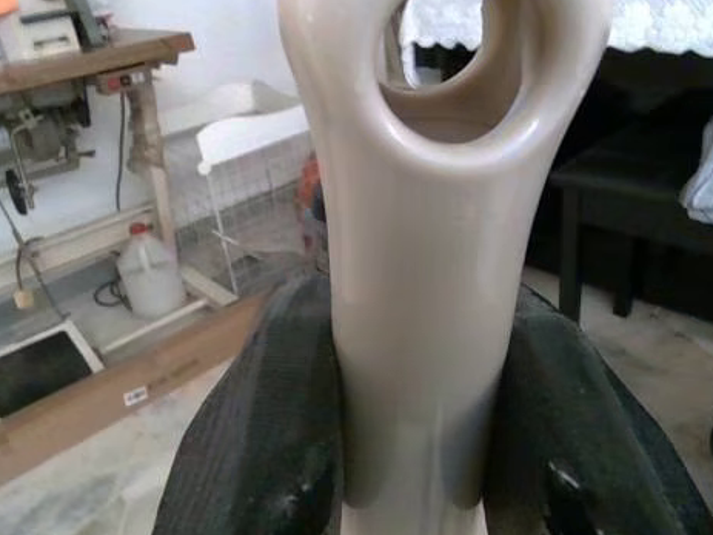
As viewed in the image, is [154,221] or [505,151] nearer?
[505,151]

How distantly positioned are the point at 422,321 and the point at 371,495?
0.029 metres

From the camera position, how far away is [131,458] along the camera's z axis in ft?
3.833

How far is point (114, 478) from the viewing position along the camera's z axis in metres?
1.131

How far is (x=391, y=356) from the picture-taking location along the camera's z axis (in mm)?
67

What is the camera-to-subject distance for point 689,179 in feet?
3.017

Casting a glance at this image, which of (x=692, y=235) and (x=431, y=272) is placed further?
(x=692, y=235)

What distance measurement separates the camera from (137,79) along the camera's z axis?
3.965 feet

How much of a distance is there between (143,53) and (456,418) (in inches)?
50.63

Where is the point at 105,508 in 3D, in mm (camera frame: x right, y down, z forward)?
(-428, 410, 1074)

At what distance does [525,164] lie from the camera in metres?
0.060

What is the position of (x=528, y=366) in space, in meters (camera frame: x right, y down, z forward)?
(0.020, 0.011, 0.072)

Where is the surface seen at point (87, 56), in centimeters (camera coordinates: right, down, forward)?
(-49.9, -39.2, 114.9)

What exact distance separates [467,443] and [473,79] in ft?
0.140

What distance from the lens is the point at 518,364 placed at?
7.4 centimetres

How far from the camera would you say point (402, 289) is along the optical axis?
0.063 m

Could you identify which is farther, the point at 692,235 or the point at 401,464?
the point at 692,235

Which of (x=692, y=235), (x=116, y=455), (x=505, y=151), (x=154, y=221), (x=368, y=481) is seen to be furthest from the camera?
(x=154, y=221)

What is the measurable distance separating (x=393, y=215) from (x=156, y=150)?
1532 millimetres

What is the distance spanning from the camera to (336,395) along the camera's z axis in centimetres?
7.0

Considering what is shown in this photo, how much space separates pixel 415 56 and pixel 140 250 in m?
0.786

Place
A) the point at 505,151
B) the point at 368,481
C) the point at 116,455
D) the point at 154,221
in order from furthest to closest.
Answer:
the point at 154,221 → the point at 116,455 → the point at 368,481 → the point at 505,151

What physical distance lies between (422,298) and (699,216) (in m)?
0.932
